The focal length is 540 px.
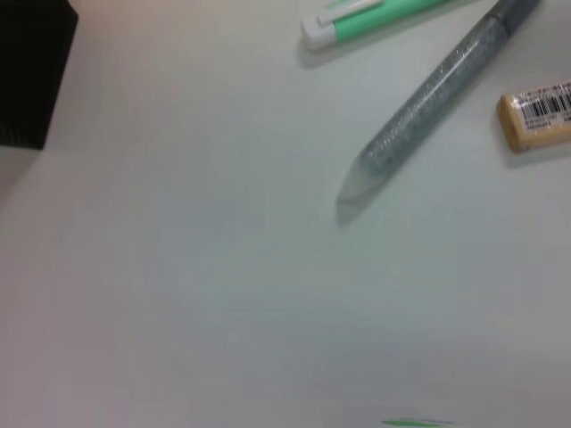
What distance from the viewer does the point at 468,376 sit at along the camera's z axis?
20.3 centimetres

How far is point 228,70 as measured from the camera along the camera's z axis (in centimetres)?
24.7

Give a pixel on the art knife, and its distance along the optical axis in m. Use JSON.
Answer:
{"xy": [375, 16], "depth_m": 0.234}

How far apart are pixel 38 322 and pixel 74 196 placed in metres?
0.055

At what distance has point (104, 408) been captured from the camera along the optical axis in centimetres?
21.4

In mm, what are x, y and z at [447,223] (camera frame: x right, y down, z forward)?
(67, 3, 218)

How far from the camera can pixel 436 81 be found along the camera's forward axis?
0.726 feet

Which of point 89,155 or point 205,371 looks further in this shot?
point 89,155

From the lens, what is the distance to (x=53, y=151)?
0.247m

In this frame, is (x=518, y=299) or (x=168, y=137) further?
(x=168, y=137)

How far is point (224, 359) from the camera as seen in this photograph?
0.214 meters

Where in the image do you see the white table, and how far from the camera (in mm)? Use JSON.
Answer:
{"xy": [222, 294], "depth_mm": 221}

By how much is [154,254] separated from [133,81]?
0.083 meters

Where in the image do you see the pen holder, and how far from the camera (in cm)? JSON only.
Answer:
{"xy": [31, 77], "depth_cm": 23.2}

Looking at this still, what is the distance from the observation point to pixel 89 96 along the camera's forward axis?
0.826ft

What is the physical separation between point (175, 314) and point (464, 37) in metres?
0.171

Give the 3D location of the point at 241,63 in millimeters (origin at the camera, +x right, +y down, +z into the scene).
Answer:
(-17, -69, 248)

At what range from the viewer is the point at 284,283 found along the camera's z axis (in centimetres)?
21.9

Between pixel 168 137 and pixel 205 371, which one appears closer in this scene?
pixel 205 371

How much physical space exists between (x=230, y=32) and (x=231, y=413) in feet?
0.546
